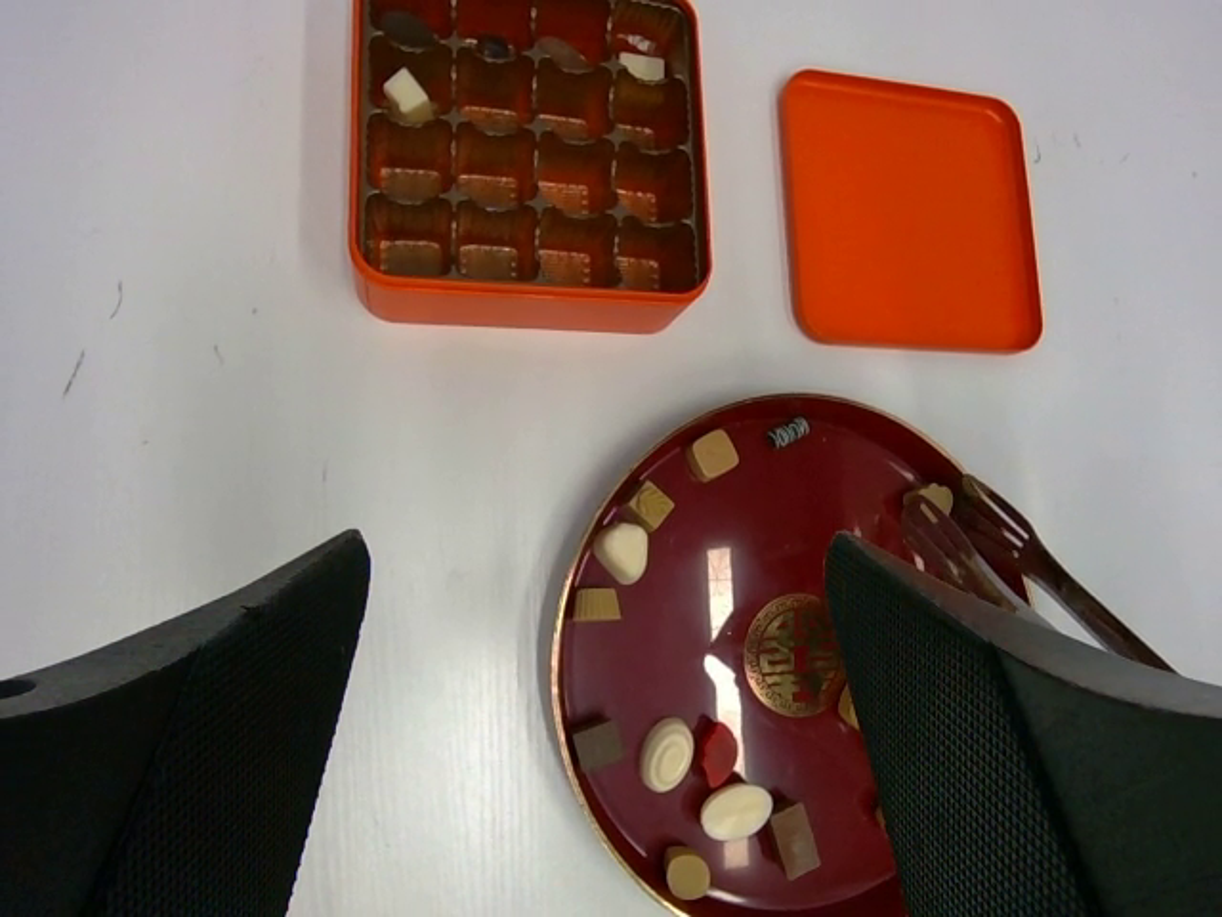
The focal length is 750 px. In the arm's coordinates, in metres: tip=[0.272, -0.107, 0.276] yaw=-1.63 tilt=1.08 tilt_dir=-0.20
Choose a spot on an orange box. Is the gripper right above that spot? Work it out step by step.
Orange box: pixel (526, 306)
Spot straight below the gripper: (475, 586)
Gap right in the picture ≈ 0.018 m
Gap up in the picture ≈ 0.142 m
Picture right, in the arm's axes = (cos(yaw), sin(yaw)) = (cos(-1.63), sin(-1.63)) = (-0.059, -0.998)
Picture up, in the arm's axes = (-sin(yaw), cos(yaw)) = (0.998, -0.059)
Move = gap right · picture right + gap up · picture up = 0.018 · (-0.059, -0.998) + 0.142 · (0.998, -0.059) = (0.141, -0.026) m
New position = tip + move = (0.272, -0.107) + (0.141, -0.026) = (0.413, -0.133) m
Length of the move = √(0.141² + (-0.026)²) = 0.143 m
Lined up (within 0.02 m)? 0.143 ≥ 0.02, so no
